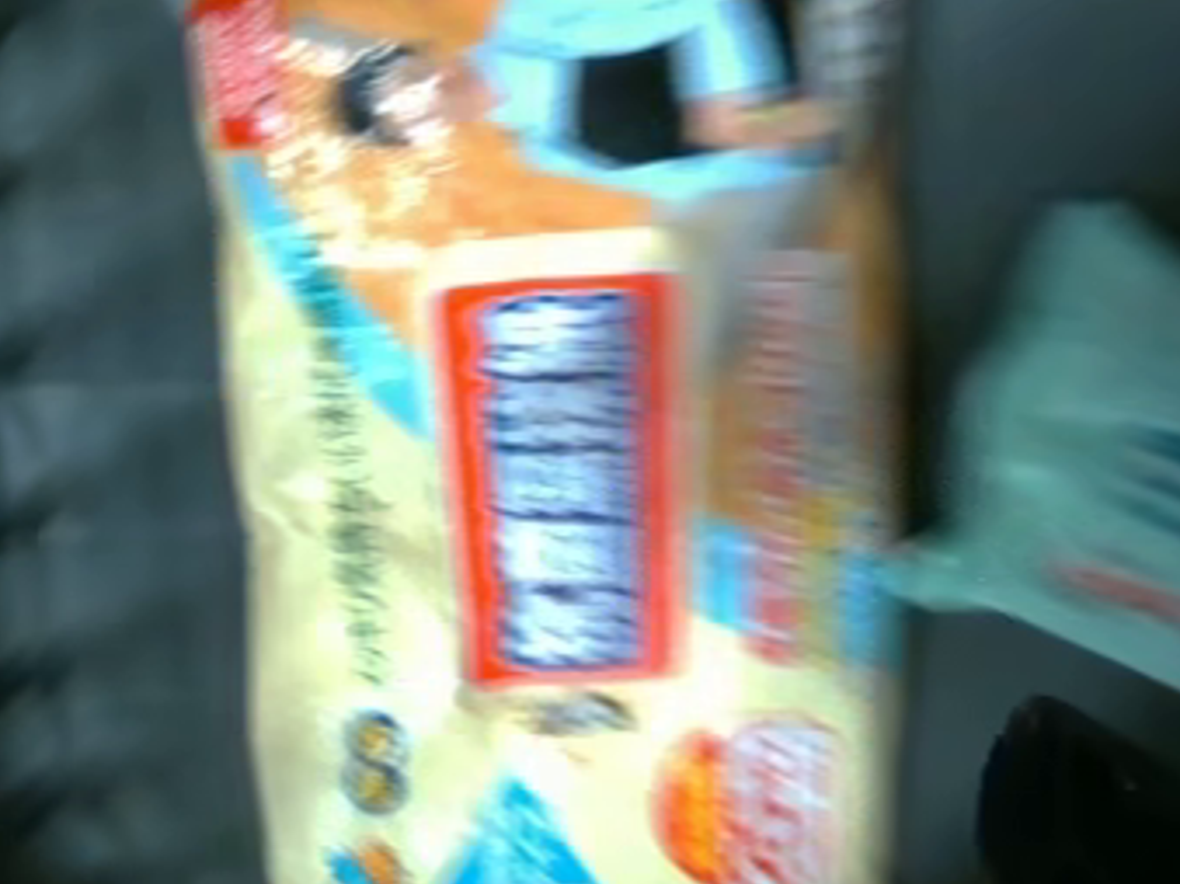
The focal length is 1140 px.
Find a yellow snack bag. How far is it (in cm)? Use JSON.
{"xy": [548, 165], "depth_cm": 19.6}
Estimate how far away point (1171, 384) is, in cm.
20.2
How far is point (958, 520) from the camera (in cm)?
21.6
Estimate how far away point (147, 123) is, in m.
0.230
